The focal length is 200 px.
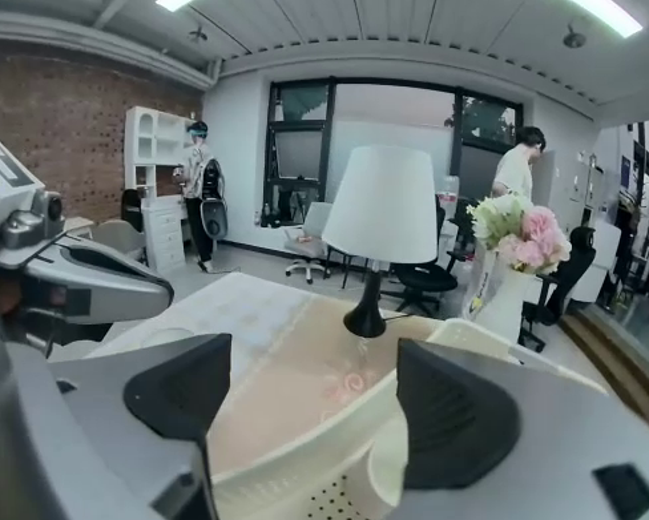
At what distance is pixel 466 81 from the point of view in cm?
157.4

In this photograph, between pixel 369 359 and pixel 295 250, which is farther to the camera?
pixel 295 250

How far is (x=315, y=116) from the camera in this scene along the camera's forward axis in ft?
7.805

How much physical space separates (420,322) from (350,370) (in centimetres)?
23.6

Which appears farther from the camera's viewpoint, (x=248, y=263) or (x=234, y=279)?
(x=248, y=263)

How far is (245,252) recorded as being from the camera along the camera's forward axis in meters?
2.873

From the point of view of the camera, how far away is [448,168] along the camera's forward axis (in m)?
2.155

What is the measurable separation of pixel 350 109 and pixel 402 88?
0.745m

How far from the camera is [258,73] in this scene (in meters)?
2.011

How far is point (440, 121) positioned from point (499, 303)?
2.709 meters

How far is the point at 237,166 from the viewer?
8.365ft

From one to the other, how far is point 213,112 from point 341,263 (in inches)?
117.12

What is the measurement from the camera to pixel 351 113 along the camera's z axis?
2.246 meters

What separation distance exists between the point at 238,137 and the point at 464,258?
10.186ft

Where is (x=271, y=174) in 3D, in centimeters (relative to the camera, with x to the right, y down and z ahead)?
(-80.8, -130.4, 285.4)

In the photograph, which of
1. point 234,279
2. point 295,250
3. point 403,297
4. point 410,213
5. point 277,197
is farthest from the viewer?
point 277,197

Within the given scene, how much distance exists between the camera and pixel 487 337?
21.7cm

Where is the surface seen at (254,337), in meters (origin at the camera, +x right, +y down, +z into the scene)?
(-0.137, 0.155, 0.378)

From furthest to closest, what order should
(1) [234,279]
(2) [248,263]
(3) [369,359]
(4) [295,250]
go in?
(2) [248,263], (4) [295,250], (1) [234,279], (3) [369,359]

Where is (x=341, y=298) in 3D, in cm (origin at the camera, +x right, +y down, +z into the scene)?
(16.4, 38.1, 196.7)

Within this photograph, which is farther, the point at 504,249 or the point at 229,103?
the point at 229,103

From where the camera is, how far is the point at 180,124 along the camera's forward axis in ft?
6.309

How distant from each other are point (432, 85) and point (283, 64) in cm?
195.3
